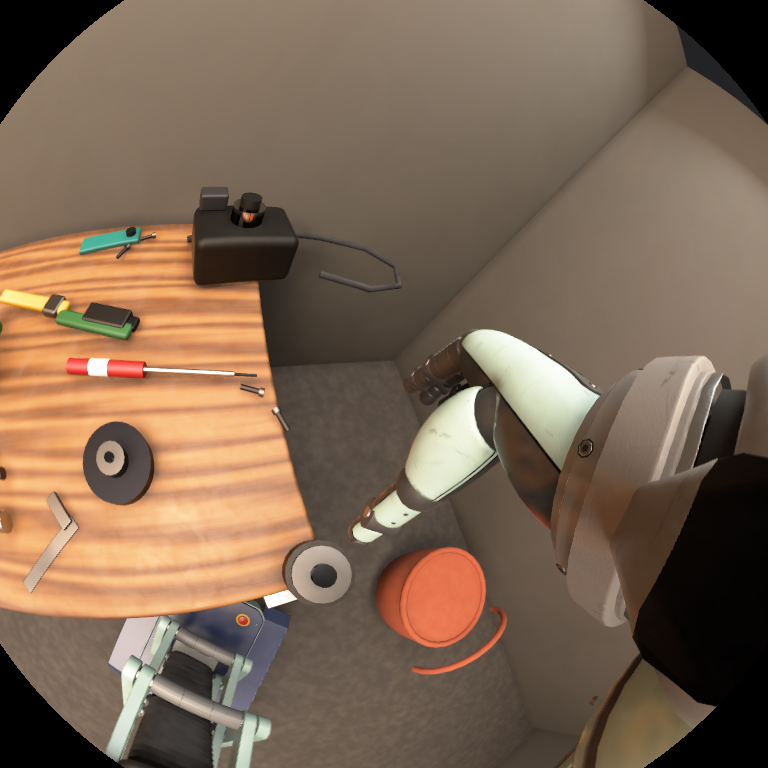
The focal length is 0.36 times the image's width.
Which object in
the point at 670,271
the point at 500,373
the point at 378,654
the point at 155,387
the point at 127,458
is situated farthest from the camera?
the point at 378,654

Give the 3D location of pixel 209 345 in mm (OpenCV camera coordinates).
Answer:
(-311, -69, 428)

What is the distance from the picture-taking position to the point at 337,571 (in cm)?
33.0

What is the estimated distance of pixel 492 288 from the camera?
1.142m

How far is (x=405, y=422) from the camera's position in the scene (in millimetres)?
1581

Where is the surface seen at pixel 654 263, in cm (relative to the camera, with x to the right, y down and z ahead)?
(90.9, -40.5, 55.8)

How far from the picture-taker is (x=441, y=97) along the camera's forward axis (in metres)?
0.417

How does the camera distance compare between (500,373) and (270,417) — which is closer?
(500,373)

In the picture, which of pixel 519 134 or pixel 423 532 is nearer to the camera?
pixel 519 134

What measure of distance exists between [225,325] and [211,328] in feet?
0.094

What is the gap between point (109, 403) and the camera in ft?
0.941

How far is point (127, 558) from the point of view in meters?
0.209

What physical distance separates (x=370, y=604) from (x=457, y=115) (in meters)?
1.780

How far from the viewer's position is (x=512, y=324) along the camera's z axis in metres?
1.085

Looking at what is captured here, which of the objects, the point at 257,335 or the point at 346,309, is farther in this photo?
the point at 346,309

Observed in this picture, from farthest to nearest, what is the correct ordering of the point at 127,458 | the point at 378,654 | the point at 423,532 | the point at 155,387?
the point at 423,532 → the point at 378,654 → the point at 155,387 → the point at 127,458

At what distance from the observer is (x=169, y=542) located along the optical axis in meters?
0.258

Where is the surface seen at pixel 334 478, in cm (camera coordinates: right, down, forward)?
(-22.7, 43.3, 121.8)

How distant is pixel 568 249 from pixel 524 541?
1.285 metres

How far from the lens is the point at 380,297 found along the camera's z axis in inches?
44.92

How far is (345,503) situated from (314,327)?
798 mm

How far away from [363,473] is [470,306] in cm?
95.3

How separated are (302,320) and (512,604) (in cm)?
179.5
